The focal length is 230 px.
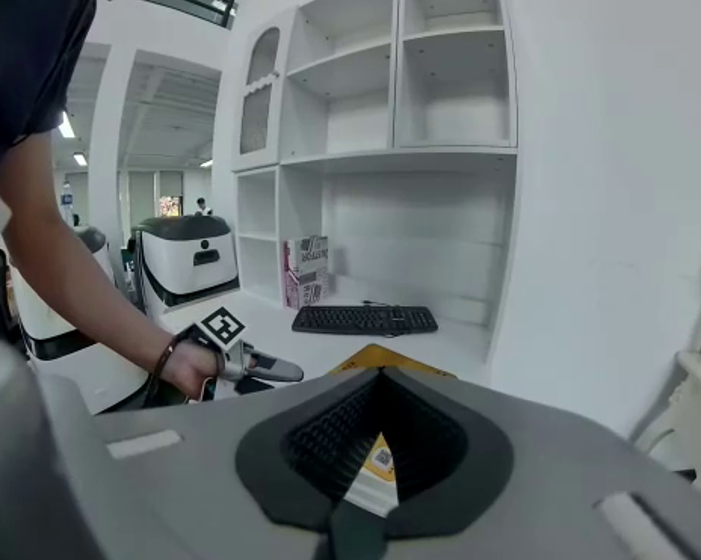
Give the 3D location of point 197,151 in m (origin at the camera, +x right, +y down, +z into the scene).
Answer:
(-3.353, -2.609, 4.042)

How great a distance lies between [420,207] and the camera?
2.405ft

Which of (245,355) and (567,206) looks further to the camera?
(567,206)

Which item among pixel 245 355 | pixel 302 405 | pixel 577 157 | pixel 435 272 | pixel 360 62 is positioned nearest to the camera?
pixel 302 405

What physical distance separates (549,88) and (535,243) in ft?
1.572

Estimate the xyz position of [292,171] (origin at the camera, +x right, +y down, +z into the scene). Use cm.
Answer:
(-20.9, -37.0, 73.4)

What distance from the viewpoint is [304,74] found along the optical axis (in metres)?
0.582

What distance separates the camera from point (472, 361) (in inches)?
20.60

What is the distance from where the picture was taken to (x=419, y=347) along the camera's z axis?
60.0 centimetres

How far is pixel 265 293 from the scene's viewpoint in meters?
0.933

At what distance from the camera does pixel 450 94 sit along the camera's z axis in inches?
21.40

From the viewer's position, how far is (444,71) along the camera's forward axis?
0.482 metres

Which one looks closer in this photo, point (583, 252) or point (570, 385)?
point (583, 252)

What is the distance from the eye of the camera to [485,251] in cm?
64.9

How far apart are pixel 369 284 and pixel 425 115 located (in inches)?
25.62

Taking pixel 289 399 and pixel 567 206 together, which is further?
pixel 567 206

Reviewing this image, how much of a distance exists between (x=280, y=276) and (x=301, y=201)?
0.929ft

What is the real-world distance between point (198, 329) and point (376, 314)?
52.9cm

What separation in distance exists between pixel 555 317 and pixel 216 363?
85.4 cm

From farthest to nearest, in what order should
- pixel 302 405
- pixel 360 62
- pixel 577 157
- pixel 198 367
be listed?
pixel 360 62 > pixel 577 157 > pixel 198 367 > pixel 302 405

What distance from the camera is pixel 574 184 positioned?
1.359ft

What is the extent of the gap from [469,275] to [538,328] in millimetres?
291

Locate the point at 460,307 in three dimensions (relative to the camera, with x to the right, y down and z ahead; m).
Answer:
(0.377, 0.100, 0.731)
